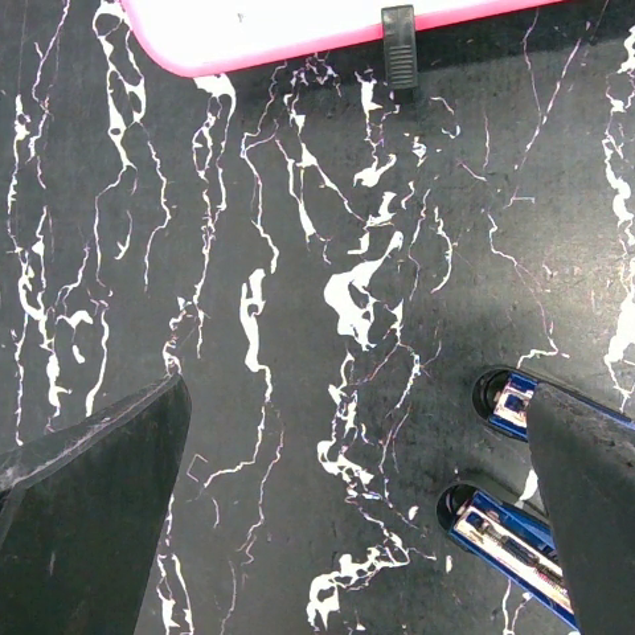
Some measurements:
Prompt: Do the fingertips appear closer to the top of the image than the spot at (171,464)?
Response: yes

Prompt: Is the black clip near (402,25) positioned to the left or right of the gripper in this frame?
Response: right

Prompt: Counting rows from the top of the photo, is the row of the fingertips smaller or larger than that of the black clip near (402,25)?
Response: larger

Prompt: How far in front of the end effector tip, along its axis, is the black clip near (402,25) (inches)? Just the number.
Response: 5.9

